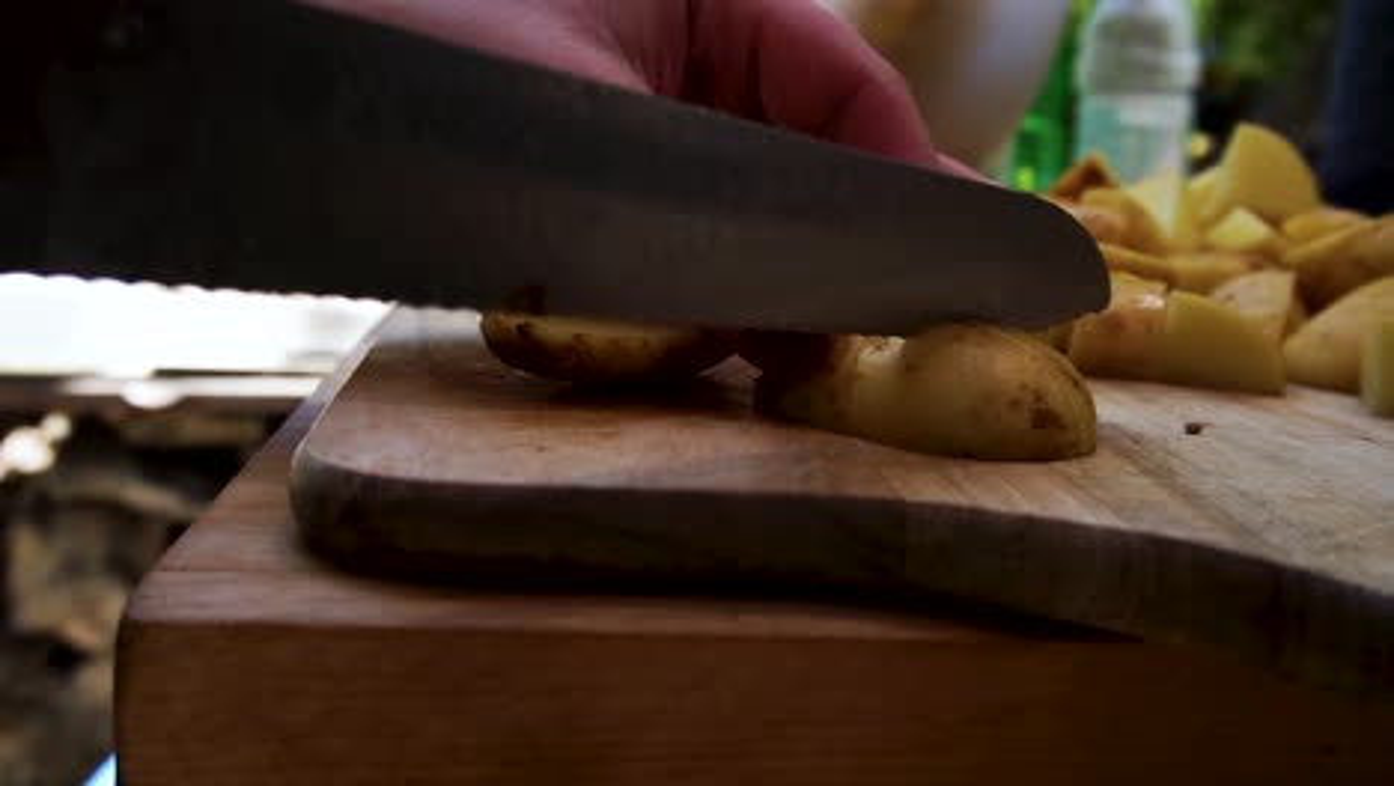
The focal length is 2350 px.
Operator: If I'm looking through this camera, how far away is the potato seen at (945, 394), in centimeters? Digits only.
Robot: 44.8
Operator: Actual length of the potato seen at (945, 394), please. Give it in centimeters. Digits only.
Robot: 6.5
